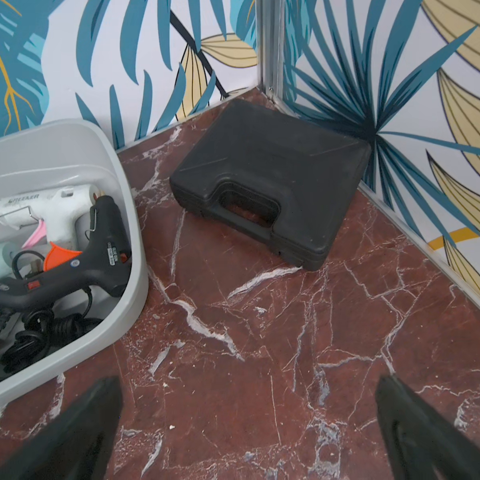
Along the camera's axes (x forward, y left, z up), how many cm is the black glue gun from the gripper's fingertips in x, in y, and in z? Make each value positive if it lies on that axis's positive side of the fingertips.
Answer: 24.3, 18.1, 1.6
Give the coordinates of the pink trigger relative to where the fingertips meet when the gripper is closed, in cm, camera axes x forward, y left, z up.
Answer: 29.4, 29.7, 5.6
